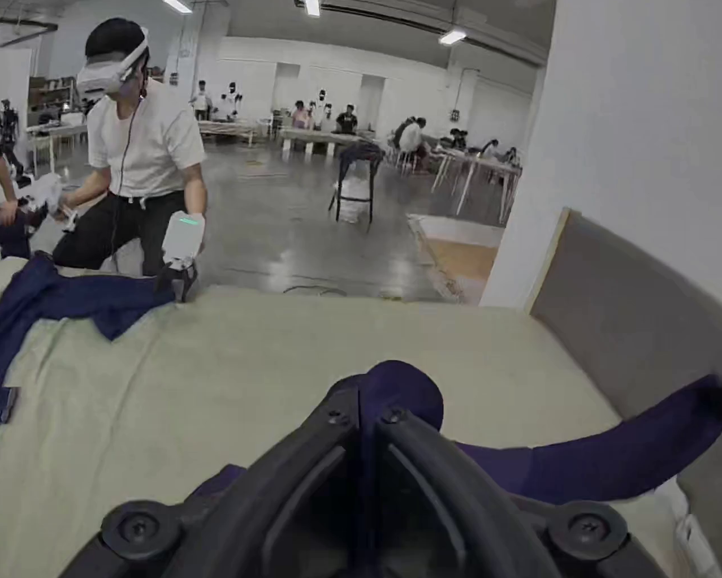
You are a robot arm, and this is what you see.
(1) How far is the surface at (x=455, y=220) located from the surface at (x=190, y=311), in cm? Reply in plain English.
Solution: The distance is about 352.7 centimeters.
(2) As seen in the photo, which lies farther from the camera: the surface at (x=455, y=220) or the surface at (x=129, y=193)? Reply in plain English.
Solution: The surface at (x=455, y=220) is the farther one.
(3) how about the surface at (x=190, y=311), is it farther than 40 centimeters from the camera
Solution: Yes
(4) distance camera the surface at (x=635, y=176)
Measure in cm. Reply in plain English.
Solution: Close to 67.2 centimeters.
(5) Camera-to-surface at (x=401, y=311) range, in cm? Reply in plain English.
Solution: The camera is 92.3 centimeters from the surface at (x=401, y=311).
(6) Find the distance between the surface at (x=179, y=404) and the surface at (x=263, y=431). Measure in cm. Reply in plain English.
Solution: That's roughly 16.7 centimeters.
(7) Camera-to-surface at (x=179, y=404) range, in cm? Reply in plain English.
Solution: Roughly 51.3 centimeters from the viewpoint.
